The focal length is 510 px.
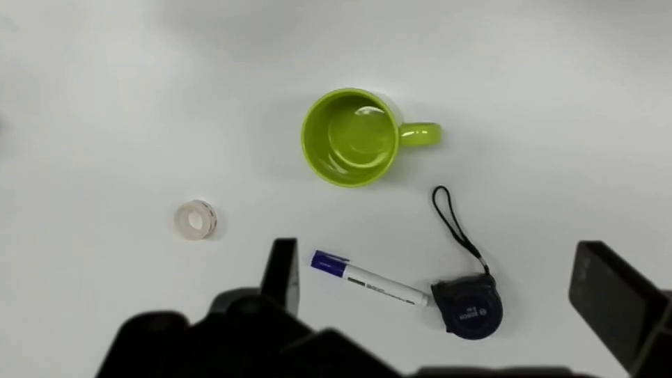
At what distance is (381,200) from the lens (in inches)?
21.21

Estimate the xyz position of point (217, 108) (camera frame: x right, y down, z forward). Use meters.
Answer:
(-0.128, -0.086, 0.555)

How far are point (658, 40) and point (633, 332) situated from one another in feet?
1.447

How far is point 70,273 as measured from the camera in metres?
0.627

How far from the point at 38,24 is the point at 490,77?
49.3 centimetres

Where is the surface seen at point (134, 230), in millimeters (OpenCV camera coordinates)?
(-235, 48, 599)

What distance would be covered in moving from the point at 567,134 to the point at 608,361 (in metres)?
0.242

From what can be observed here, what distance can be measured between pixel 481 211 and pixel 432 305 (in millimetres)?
115

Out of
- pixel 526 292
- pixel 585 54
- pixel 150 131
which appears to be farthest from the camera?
pixel 150 131

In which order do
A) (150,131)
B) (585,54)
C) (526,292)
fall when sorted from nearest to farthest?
(585,54) → (526,292) → (150,131)

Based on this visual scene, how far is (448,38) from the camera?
50.0 cm

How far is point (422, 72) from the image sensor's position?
510 mm

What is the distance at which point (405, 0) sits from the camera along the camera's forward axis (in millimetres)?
501

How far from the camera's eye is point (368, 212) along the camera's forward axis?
543mm

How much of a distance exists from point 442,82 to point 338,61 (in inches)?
4.23

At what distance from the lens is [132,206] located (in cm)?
59.4

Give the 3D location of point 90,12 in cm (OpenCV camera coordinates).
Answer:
(-26.7, -19.1, 56.2)

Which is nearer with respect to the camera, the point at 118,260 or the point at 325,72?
the point at 325,72

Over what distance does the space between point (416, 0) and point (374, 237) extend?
0.244m

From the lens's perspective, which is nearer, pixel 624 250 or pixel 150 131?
pixel 624 250

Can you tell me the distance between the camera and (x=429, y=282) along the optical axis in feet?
1.788

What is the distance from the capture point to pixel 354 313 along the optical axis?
22.24 inches

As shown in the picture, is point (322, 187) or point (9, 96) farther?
point (9, 96)
